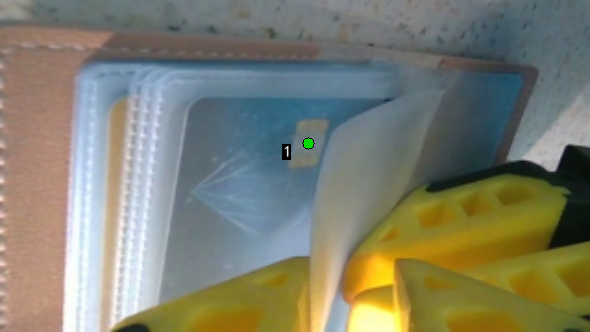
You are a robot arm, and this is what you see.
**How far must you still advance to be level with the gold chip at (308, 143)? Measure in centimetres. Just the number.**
1.2

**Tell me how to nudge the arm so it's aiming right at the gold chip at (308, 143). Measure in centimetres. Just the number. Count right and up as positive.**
[-1.0, +2.6]

